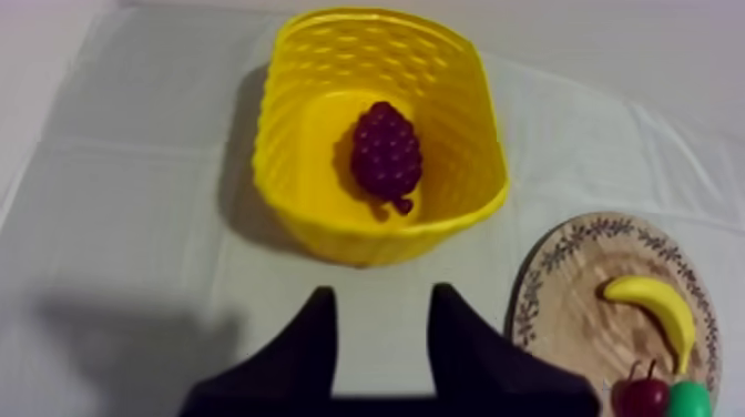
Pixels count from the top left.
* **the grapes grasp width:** 2.7 inches.
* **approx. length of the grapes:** 3.9 inches.
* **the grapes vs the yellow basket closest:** The yellow basket.
